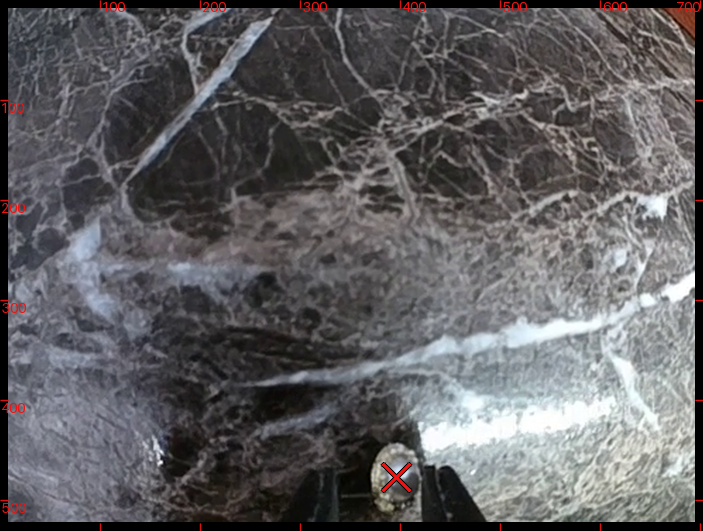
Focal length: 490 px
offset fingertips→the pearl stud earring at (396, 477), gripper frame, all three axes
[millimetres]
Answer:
right by 3 millimeters, up by 4 millimeters, forward by 0 millimeters
